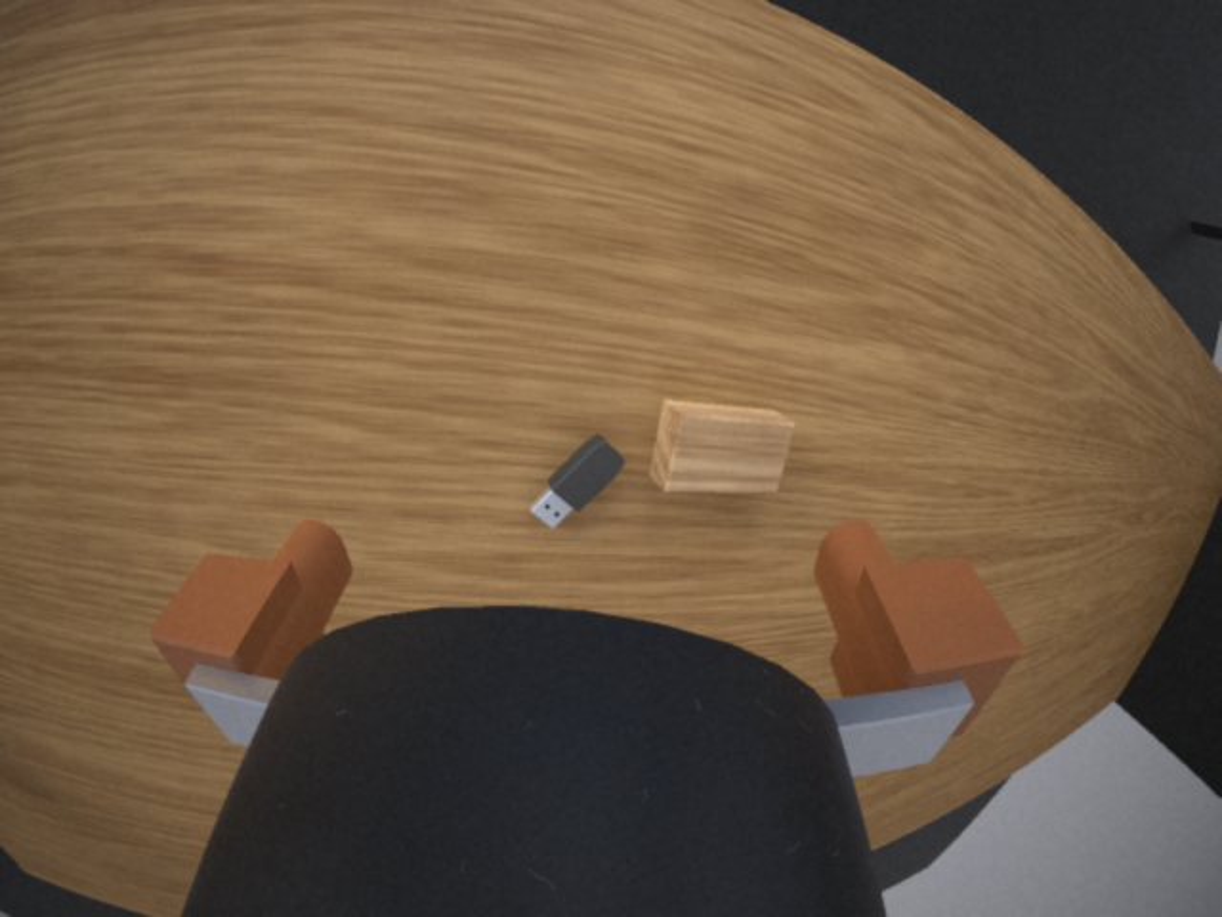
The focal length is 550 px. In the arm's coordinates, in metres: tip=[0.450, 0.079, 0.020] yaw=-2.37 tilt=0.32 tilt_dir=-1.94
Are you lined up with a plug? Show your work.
Plug: at (577, 480)
Spot straight below the gripper: (521, 422)
Offset right in the image ≈ 0.017 m
Offset up in the image ≈ -0.021 m
Image right, in the arm's axes = (cos(yaw), sin(yaw)) = (cos(-2.37), sin(-2.37)) = (-0.717, -0.697)
Image up, in the arm's axes = (-sin(yaw), cos(yaw)) = (0.697, -0.717)
Move = offset right * image right + offset up * image up = 0.017 * (-0.717, -0.697) + (-0.021) * (0.697, -0.717) = (-0.027, 0.003) m
Target = tip + move = (0.450, 0.079) + (-0.027, 0.003) = (0.423, 0.082) m
Length of the move = sqrt((-0.027)^2 + 0.003^2) = 0.027 m
Lined up (within 0.02 m)? 0.027 >= 0.02, so no
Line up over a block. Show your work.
Block: at (720, 449)
Spot straight below the gripper: (521, 422)
Offset right in the image ≈ 0.072 m
Offset up in the image ≈ -0.012 m
Image right, in the arm's axes = (cos(yaw), sin(yaw)) = (cos(-2.37), sin(-2.37)) = (-0.717, -0.697)
Image up, in the arm's axes = (-sin(yaw), cos(yaw)) = (0.697, -0.717)
Move = offset right * image right + offset up * image up = 0.072 * (-0.717, -0.697) + (-0.012) * (0.697, -0.717) = (-0.060, -0.042) m
Target = tip + move = (0.450, 0.079) + (-0.060, -0.042) = (0.390, 0.037) m
Length of the move = sqrt((-0.060)^2 + (-0.042)^2) = 0.073 m
Lined up already (within 0.02 m)? 0.073 >= 0.02, so no
